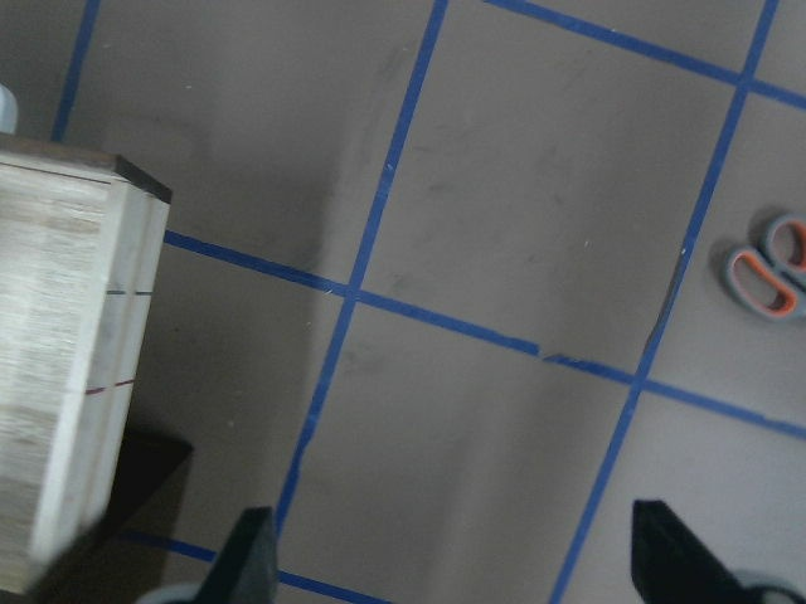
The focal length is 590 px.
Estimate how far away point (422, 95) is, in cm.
43.5
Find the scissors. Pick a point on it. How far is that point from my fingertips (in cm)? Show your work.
Where the fingertips would meet: pixel (449, 514), depth ≈ 16.0 cm
Scissors: pixel (778, 269), depth ≈ 45.0 cm
Forward = object depth - fingertip depth = 45.0 - 16.0 = 29.0 cm
Right of the fingertips ≈ 27.7 cm
Down from the fingertips ≈ -8.4 cm
Distance = √(forward² + right² + down²) = √(29.0² + 27.7² + (-8.4)²) = 41.0 cm
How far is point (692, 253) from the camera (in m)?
0.454
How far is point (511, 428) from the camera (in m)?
0.468
